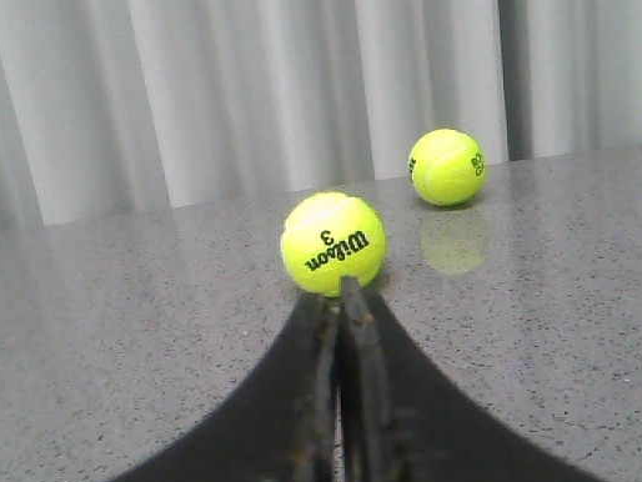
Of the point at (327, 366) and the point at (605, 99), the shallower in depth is the point at (327, 366).
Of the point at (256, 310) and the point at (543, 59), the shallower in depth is the point at (256, 310).
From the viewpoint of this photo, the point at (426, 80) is 649 mm away.
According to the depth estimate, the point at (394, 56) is 627 mm from the camera.
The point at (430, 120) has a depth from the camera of 664 mm.
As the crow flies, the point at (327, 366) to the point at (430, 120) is 598 mm.
